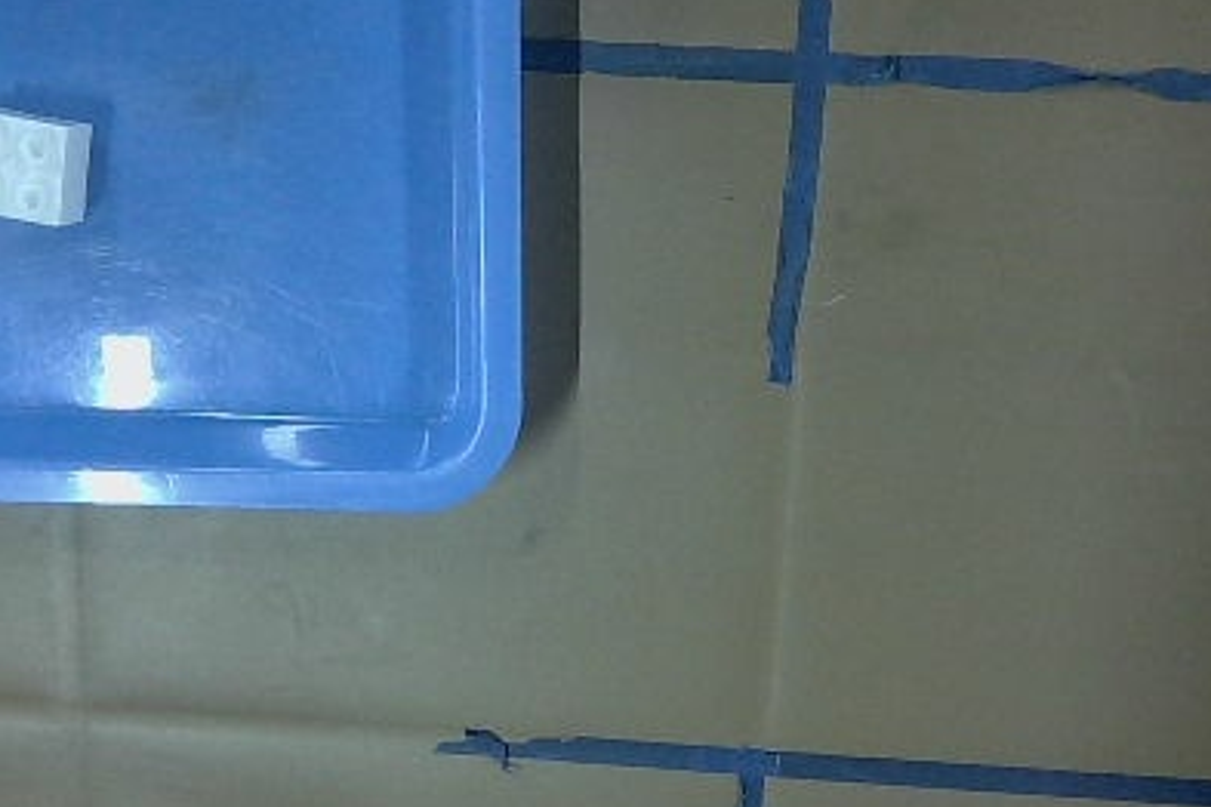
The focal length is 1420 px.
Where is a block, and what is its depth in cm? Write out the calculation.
Position in the image: (23, 161)
Edge pixels: (20, 218), (29, 114)
Size in pixels = sqrt((29 - 20)**2 + (218 - 114)**2) = 104 px
Physical size ~ 3.3 cm
Depth = focal length * physical size / size in pixels = 1420 * 3.3 / 104 = 45.1 cm
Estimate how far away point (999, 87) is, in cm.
44.6
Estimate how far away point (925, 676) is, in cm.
49.3
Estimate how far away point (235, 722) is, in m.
0.512
